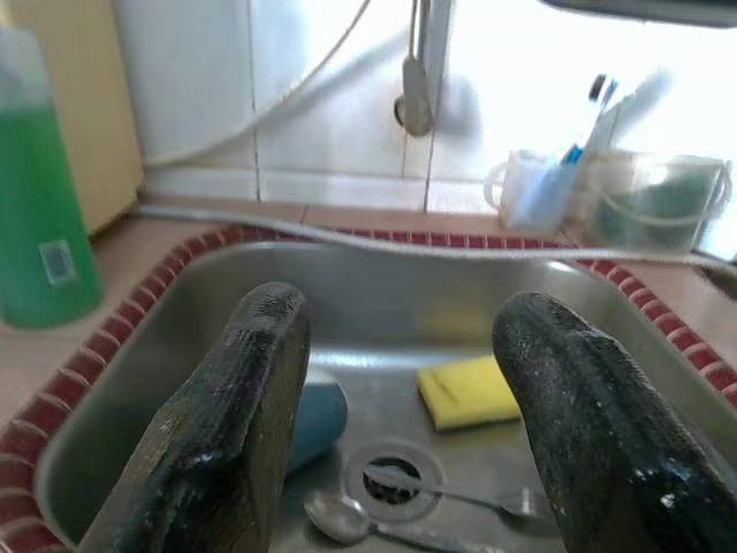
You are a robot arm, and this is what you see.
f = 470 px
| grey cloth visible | Nope. |
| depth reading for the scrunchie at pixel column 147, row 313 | Not in this picture. |
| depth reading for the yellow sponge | 46 centimeters. |
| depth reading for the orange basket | Not visible. |
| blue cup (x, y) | column 317, row 421 |
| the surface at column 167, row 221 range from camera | 45 centimeters. |
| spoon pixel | column 347, row 522 |
